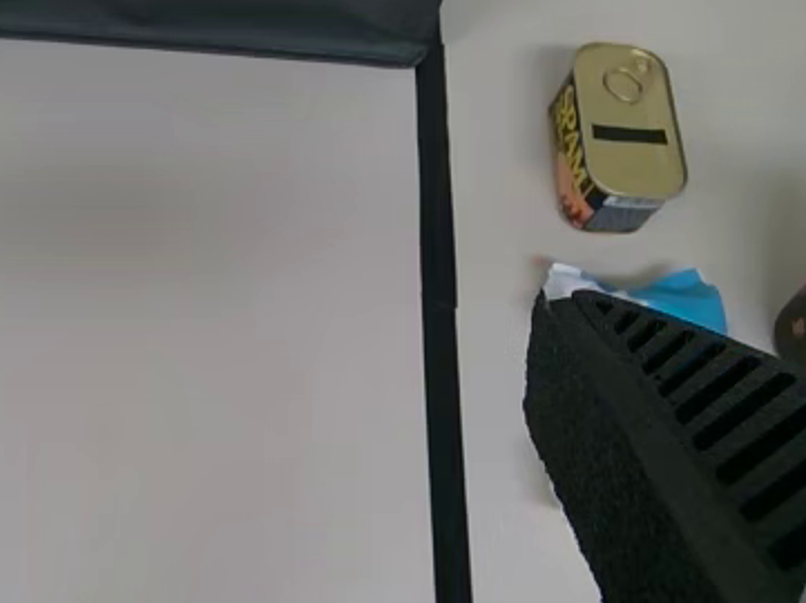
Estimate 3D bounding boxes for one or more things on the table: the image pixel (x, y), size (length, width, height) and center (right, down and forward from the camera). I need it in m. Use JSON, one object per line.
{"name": "spam can", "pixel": [619, 152], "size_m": [0.100, 0.062, 0.046], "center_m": [0.114, -0.087, 0.509]}

